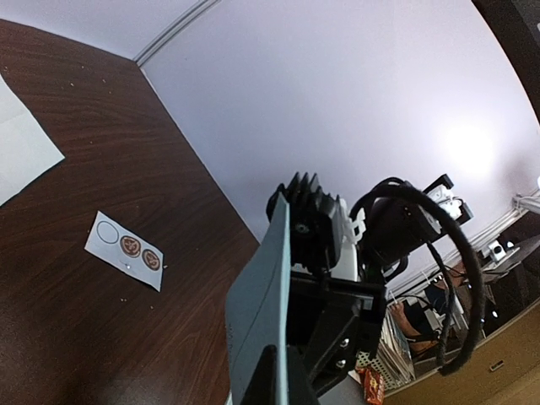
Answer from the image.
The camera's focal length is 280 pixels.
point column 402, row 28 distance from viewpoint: 62.2cm
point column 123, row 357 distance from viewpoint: 23.2cm
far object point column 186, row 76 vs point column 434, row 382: Point column 434, row 382
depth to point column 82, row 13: 40.7cm
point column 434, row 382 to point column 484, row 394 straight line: 55.8cm
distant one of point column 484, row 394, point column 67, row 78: Point column 484, row 394
